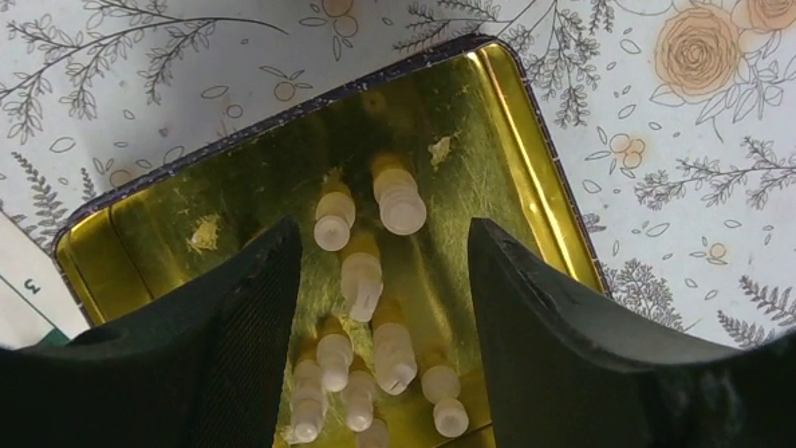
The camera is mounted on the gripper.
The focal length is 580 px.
Compute the distance along the gripper's forward axis from the finger tips to the shiny gold rectangular tin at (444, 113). Give it in centimeters. Format: JSON
Answer:
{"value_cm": 8.9}
My fingers vs the shiny gold rectangular tin: how far apart, left to right (centimeters)? Format: JSON Use signs: + is right.
Answer:
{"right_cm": 2.4}
